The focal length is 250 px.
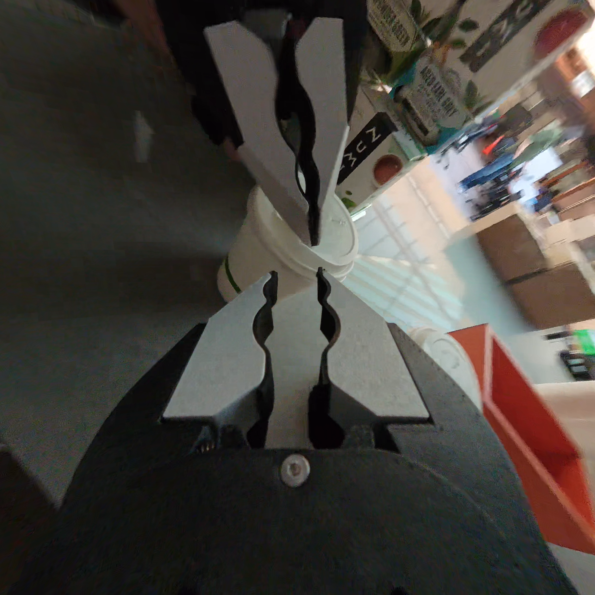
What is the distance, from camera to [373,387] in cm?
7.0

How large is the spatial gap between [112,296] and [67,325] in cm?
3.2

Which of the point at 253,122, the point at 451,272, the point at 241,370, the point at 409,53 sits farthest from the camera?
the point at 451,272

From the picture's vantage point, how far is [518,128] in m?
4.774

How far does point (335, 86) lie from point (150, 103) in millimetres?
257

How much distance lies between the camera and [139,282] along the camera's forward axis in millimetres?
202

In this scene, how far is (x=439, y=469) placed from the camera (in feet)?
0.175

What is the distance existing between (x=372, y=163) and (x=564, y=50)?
0.578 feet

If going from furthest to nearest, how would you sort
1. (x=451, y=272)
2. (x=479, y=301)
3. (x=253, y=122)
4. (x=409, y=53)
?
1. (x=479, y=301)
2. (x=451, y=272)
3. (x=409, y=53)
4. (x=253, y=122)

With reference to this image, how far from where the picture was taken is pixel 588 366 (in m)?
3.166

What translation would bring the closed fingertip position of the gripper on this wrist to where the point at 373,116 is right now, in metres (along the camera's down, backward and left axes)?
(-0.157, -0.084, -0.071)

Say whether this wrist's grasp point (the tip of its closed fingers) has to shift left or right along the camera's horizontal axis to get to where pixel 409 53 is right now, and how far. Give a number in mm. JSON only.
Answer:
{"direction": "right", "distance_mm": 117}

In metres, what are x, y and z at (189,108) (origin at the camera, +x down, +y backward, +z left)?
(-0.228, -0.302, 0.130)

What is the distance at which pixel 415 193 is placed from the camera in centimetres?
66.2

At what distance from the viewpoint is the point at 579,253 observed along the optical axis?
0.854m

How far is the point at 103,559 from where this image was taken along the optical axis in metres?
0.039

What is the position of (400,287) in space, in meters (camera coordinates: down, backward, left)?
(-0.017, -0.444, -0.184)

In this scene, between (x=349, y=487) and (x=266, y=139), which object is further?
(x=266, y=139)

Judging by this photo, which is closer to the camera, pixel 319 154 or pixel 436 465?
pixel 436 465

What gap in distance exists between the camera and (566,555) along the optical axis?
455mm

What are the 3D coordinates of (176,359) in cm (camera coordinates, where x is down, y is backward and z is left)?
(1.9, -7.9, 3.8)

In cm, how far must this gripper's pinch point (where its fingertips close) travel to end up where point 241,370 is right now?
8.7

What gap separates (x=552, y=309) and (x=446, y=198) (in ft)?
1.744

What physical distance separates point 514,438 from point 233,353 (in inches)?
12.95

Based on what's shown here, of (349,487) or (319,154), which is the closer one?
(349,487)

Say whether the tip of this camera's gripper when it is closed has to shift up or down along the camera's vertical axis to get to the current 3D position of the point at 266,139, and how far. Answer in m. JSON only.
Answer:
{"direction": "up", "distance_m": 0.061}

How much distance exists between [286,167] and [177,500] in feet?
0.433
